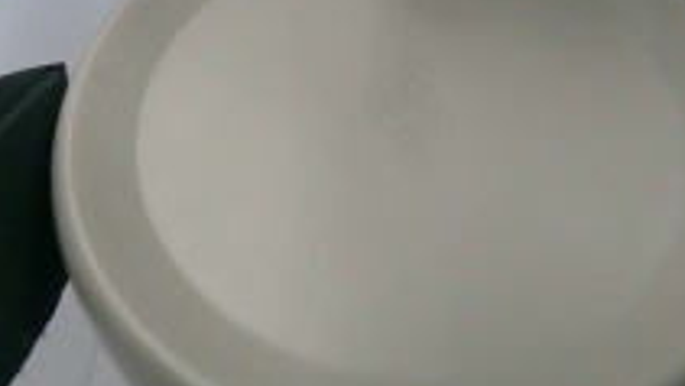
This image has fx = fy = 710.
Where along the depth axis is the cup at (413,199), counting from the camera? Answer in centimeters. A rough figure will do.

The depth is 8 cm.

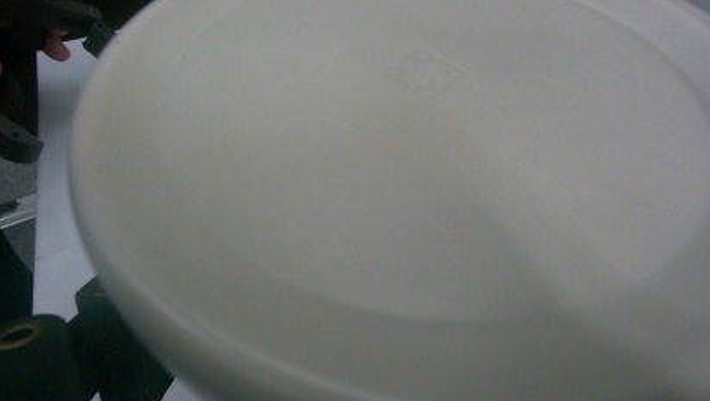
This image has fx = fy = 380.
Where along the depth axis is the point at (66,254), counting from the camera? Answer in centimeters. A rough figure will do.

The depth is 21 cm.

